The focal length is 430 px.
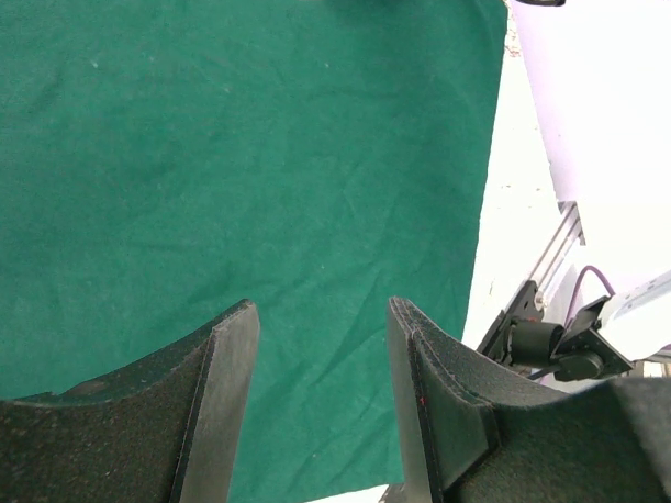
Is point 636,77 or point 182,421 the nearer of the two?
point 182,421

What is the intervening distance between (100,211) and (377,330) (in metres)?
0.252

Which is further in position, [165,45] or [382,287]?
[382,287]

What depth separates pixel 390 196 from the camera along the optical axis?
1.349 ft

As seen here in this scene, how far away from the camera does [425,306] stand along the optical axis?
1.473ft

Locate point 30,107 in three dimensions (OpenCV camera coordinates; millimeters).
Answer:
(-156, -74, 221)

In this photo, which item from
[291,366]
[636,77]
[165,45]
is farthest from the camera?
[636,77]

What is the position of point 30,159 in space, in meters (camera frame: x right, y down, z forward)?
(-0.156, -0.047, 0.221)

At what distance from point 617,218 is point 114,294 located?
2.478 ft

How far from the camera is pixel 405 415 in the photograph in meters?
0.108

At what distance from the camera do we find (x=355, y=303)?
382 mm

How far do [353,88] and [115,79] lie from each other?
0.641ft

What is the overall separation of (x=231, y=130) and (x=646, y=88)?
1.914ft

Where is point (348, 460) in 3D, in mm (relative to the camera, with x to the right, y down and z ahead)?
(12, 186, 378)

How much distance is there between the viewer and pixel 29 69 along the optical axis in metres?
0.220

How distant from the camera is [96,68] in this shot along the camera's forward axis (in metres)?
0.240

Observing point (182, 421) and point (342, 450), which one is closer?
point (182, 421)

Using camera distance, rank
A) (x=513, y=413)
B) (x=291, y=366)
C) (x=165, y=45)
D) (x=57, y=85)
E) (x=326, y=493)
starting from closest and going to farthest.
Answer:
(x=513, y=413) → (x=57, y=85) → (x=165, y=45) → (x=291, y=366) → (x=326, y=493)

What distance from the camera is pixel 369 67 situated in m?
0.389

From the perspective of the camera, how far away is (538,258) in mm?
652

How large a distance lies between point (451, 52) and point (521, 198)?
0.238 m

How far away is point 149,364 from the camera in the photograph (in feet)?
0.289

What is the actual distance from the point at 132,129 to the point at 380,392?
0.992 feet
